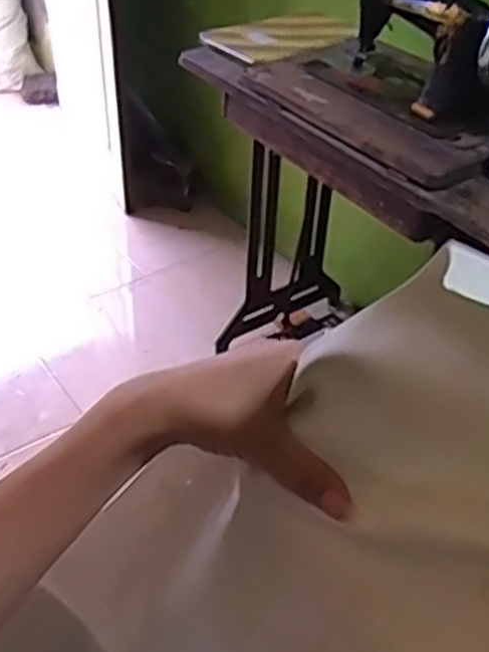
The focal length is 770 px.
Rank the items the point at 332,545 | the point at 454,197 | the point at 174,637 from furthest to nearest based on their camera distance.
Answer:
1. the point at 454,197
2. the point at 174,637
3. the point at 332,545

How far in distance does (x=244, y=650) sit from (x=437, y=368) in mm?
206

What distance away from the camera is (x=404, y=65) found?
1.466 m

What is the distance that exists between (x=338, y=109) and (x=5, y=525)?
1.074 metres

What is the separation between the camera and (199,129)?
7.265 feet

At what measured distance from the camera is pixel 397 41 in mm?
1451

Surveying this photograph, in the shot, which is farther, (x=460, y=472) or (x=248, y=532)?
(x=248, y=532)

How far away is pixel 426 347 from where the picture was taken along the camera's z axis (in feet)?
1.182

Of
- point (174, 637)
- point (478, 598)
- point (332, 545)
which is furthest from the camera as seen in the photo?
point (174, 637)

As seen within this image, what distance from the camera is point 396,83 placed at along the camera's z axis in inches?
55.36

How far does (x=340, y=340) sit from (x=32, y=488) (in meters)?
0.168

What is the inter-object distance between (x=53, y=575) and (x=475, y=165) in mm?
903

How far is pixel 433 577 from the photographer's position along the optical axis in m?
0.361

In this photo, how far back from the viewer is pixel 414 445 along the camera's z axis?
36.4 centimetres

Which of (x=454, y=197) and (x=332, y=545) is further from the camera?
(x=454, y=197)

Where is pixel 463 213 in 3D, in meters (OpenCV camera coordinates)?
(0.313, -0.161, 1.118)

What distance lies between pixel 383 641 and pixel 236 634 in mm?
107

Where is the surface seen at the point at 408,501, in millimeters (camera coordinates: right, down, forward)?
(76, 82, 368)

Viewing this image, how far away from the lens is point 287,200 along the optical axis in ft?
5.725

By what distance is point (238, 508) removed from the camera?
428 millimetres

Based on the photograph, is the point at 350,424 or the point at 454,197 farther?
the point at 454,197

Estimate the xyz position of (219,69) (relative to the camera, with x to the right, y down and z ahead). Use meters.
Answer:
(-0.049, -0.500, 1.493)

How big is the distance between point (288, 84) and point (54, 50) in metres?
1.621
